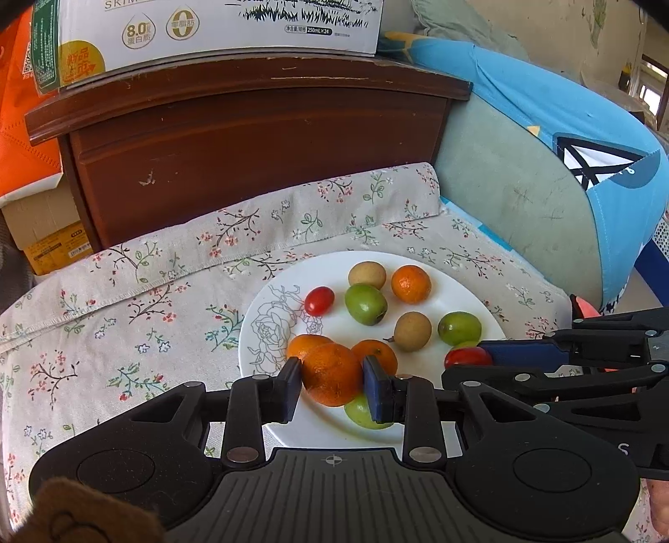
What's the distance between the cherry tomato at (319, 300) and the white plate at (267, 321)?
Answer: The distance is about 41 mm.
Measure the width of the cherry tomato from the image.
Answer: I'd estimate 20 mm.
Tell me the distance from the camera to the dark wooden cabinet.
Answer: Close to 262 mm.
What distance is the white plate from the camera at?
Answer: Approximately 214 mm.
